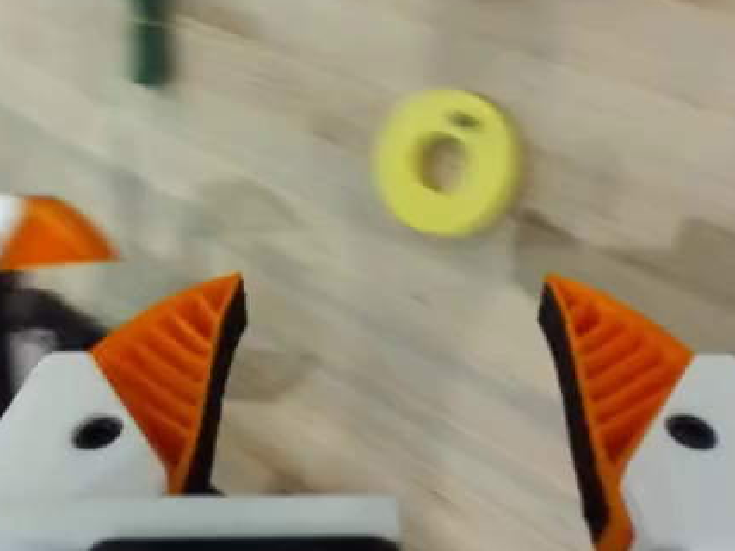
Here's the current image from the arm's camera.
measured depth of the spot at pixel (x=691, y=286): 340 millimeters.
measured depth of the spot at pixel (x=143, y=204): 535 millimeters.
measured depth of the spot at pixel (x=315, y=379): 478 millimeters.
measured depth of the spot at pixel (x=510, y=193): 372 millimeters.
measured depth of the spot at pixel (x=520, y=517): 418 millimeters.
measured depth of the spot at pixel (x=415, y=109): 383 millimeters.
